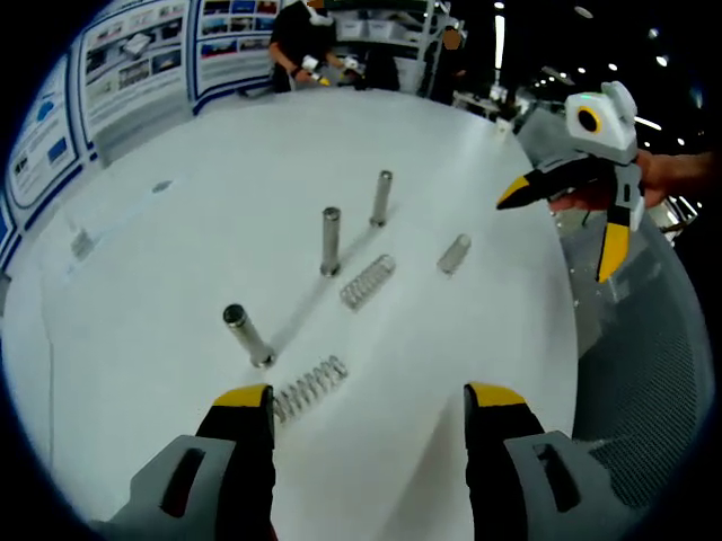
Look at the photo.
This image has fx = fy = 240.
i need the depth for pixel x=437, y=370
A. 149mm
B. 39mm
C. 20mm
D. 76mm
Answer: A.
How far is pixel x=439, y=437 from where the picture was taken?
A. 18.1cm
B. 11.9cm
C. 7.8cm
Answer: B.
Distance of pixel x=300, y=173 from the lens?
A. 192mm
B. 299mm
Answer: B.
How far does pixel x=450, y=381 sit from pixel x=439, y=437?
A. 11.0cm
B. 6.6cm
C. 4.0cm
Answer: C.
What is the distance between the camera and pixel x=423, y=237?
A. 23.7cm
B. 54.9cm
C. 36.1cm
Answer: A.
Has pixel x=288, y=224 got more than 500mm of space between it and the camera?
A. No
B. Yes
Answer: A.
